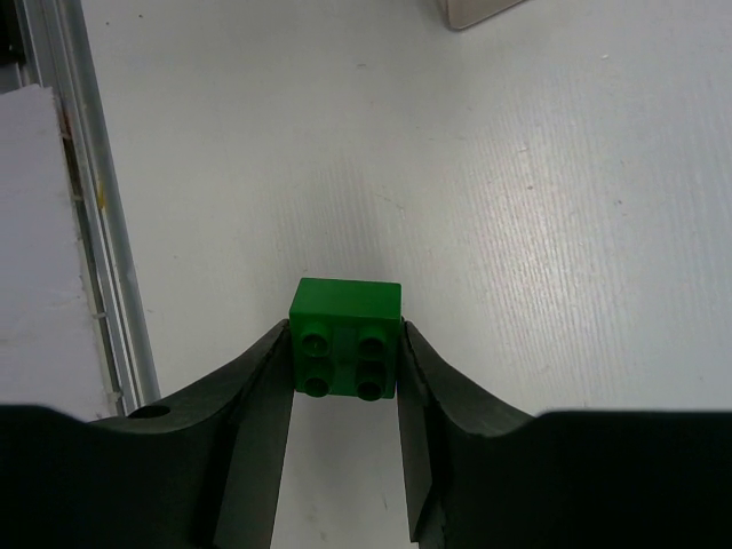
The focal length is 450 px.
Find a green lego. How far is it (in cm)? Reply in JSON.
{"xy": [345, 339], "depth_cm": 12.9}
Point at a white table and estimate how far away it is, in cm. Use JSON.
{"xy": [549, 229], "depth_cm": 28.3}
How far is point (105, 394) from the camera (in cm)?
34.5
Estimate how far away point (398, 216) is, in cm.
30.1
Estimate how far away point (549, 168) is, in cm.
28.2
